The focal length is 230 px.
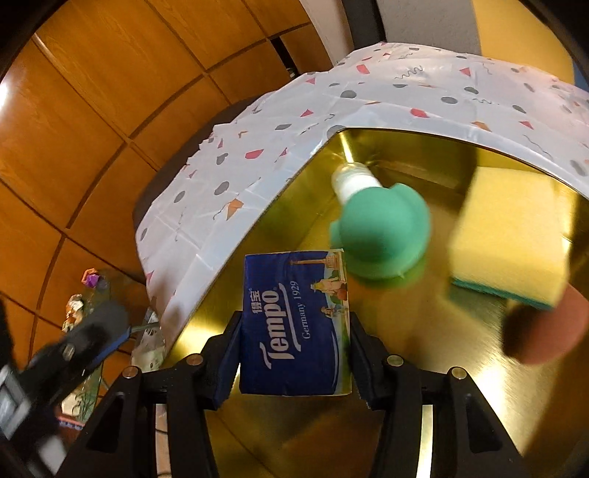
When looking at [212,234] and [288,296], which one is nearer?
[288,296]

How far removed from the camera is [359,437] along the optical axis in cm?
10.5

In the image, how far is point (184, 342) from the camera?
0.142 meters

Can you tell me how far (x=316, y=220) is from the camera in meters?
0.205

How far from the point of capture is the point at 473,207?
105 millimetres

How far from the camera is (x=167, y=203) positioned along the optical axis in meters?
0.415

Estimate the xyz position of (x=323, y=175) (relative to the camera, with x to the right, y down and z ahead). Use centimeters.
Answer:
(2.7, -7.2, 19.1)

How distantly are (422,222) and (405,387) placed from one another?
0.341 ft

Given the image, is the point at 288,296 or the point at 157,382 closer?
the point at 157,382

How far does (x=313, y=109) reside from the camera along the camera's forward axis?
0.335 meters

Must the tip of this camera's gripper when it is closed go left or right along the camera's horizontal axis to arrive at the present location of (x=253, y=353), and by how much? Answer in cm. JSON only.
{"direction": "left", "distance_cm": 1.9}

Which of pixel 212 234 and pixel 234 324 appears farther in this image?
pixel 212 234

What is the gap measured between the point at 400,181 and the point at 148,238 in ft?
1.417

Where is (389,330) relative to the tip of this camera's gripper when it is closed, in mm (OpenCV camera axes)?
(63, 12, 6)

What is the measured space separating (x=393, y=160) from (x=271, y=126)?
0.848ft

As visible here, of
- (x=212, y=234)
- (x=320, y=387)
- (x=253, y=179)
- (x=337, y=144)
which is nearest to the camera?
(x=320, y=387)

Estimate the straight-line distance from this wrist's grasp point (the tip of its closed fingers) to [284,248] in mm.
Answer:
75

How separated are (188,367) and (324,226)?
15.9 centimetres

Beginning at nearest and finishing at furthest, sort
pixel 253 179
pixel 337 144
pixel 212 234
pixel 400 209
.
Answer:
pixel 400 209 → pixel 337 144 → pixel 212 234 → pixel 253 179

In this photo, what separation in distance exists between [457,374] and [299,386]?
67 mm

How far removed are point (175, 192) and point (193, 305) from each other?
315 mm

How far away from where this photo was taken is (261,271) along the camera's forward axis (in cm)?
11.3

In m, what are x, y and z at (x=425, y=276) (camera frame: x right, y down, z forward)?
(0.093, 0.014, 0.140)

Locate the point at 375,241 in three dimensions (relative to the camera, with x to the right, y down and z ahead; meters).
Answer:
(0.052, -0.010, 0.137)

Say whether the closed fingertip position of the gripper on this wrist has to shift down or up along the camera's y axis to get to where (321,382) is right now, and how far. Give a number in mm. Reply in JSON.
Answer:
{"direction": "down", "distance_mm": 19}

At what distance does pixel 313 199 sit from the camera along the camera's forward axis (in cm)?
19.4

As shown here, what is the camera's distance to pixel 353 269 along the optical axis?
15.0 centimetres
